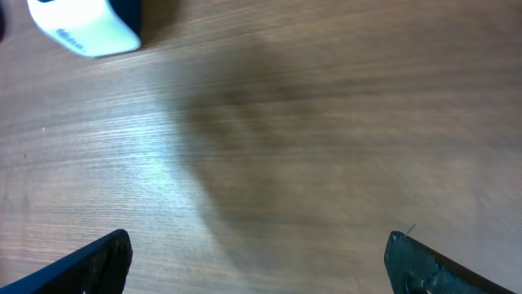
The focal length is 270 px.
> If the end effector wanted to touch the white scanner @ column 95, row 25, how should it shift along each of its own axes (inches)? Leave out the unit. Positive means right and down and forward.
-5.9, -2.8, 7.5
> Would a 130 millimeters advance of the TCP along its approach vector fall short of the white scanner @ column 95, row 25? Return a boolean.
true
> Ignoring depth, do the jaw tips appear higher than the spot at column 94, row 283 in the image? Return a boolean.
true
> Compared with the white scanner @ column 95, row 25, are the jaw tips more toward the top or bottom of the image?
bottom
